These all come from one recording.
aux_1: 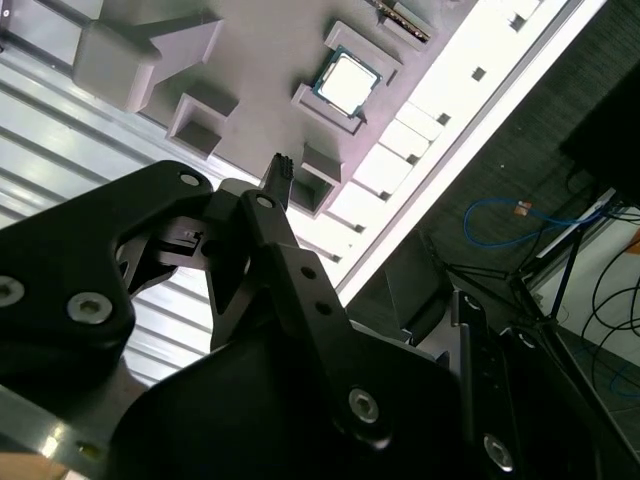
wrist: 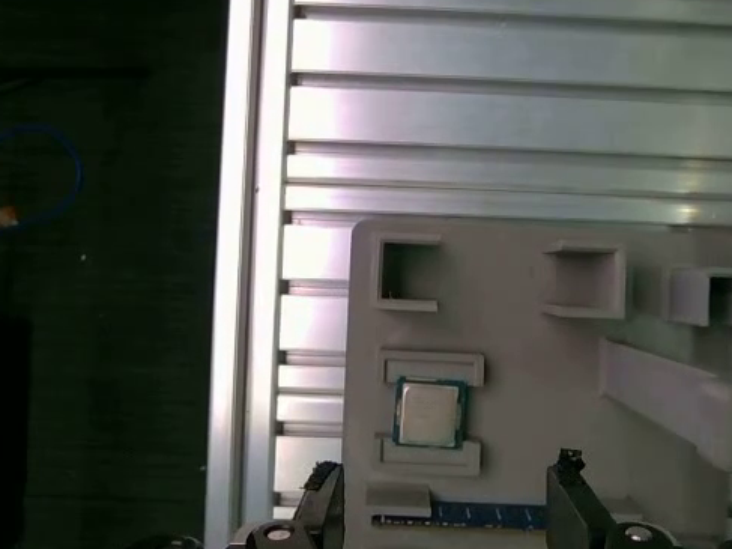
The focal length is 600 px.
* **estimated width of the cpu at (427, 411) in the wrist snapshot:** 4cm
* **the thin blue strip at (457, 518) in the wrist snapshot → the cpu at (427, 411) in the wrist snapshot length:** 6cm
